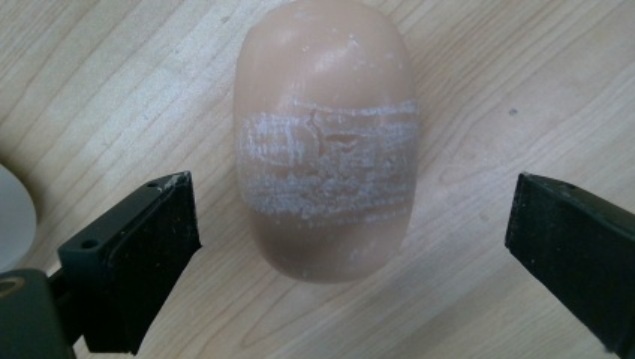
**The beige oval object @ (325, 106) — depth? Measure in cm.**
9.0 cm

